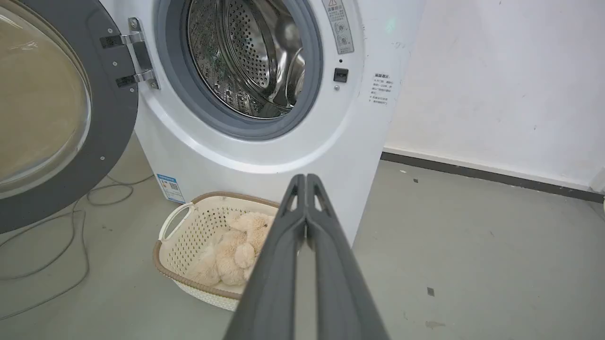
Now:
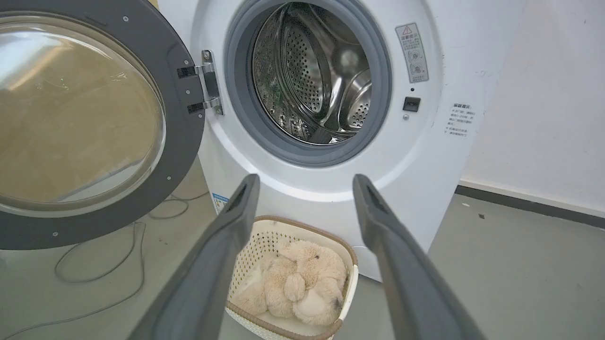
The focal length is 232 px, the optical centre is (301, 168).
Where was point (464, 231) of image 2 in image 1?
[401, 194]
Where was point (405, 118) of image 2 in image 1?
[336, 88]
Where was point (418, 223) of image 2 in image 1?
[353, 187]
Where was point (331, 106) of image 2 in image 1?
[278, 82]
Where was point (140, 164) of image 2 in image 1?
[65, 143]
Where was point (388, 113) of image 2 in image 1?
[321, 84]
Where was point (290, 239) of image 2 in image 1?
[240, 213]
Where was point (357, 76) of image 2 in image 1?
[301, 50]
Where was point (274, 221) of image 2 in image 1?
[224, 196]
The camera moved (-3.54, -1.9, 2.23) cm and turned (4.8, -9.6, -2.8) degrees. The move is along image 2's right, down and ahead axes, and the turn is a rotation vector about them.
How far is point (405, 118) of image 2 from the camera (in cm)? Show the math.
Same point in image 1: (336, 88)
Lens distortion: small
Without the rotation = (336, 88) rotated by (-4.8, 9.6, 2.8) degrees = (379, 109)
Parallax in x = 379 - 405 = -26 px
Pixels from centre = 379 - 301 = 78 px
Depth = (focal length * move right - pixels from centre * move ahead) / parallax = (232 * (-3.54) - 78 * 2.23) / (-26) = (-821.28 - 173.94) / (-26) = -995.22 / (-26) = 38.3 cm
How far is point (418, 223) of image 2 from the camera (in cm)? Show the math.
Same point in image 1: (353, 187)
Lens distortion: small
Without the rotation = (353, 187) rotated by (-4.8, 9.6, 2.8) degrees = (395, 212)
Parallax in x = 395 - 418 = -23 px
Pixels from centre = 395 - 301 = 94 px
Depth = (focal length * move right - pixels from centre * move ahead) / parallax = (232 * (-3.54) - 94 * 2.23) / (-23) = (-821.28 - 209.62) / (-23) = -1030.9 / (-23) = 44.8 cm
